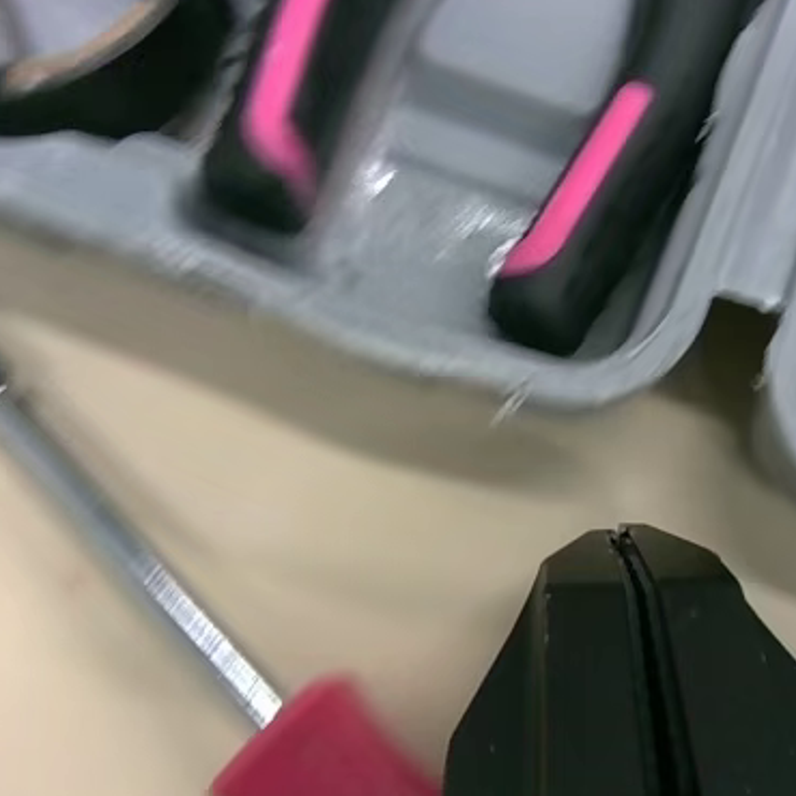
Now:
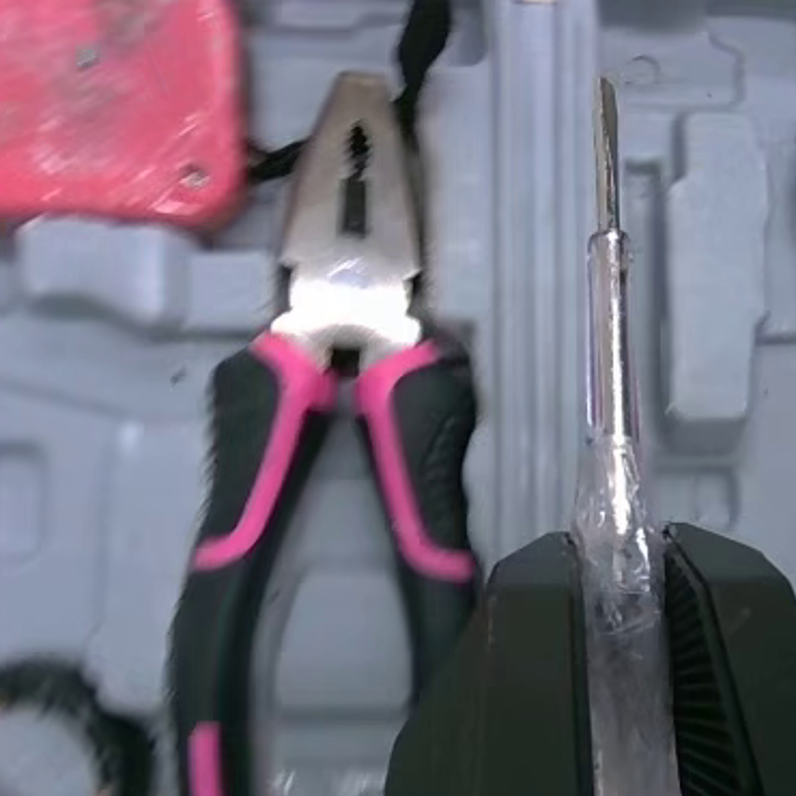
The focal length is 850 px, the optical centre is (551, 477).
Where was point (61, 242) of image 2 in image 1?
out of view
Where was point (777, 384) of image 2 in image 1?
out of view
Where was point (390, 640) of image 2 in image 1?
[596, 32]
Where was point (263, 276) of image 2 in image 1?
out of view
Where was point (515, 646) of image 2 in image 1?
on the gripper
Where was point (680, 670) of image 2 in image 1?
on the gripper
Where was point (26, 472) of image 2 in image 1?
out of view
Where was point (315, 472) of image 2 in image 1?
out of view
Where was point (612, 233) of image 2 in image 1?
out of view
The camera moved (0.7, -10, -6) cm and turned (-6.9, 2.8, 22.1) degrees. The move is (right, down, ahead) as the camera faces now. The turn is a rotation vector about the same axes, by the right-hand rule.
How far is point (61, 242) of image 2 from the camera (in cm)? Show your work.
In image 1: out of view, so can't triangulate
Depth ≈ 16.2 cm
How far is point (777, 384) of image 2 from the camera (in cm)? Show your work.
In image 1: out of view, so can't triangulate
Depth ≈ 16.7 cm
